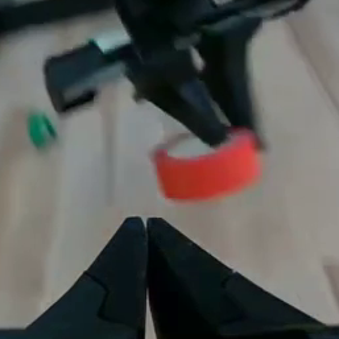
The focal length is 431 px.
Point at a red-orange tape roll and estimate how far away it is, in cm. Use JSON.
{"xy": [206, 164], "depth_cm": 22.9}
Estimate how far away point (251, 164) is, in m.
0.234
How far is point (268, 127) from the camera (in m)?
0.351
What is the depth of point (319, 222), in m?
0.276
